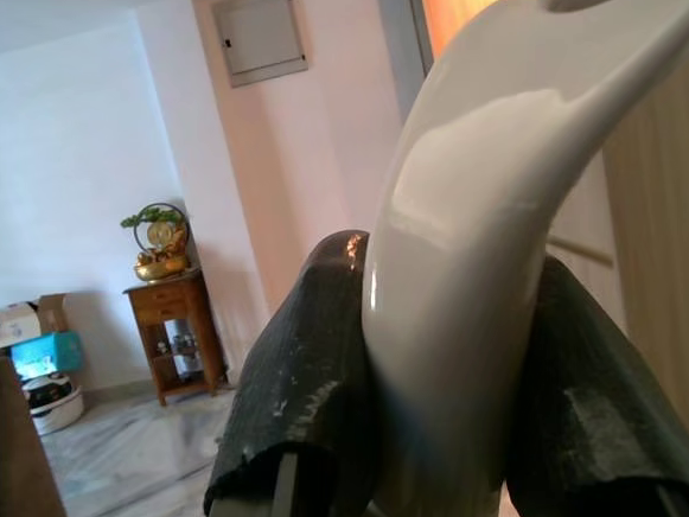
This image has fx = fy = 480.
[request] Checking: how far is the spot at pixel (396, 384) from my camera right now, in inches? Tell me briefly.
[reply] Depth: 2.4 inches.
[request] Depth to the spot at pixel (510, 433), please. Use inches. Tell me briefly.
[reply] Its depth is about 2.5 inches.
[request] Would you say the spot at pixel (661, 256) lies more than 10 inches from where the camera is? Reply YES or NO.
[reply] YES.
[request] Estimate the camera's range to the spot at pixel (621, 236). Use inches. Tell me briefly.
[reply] Somewhere near 31.9 inches.
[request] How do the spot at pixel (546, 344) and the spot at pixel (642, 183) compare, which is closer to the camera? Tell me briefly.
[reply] The spot at pixel (546, 344) is closer.
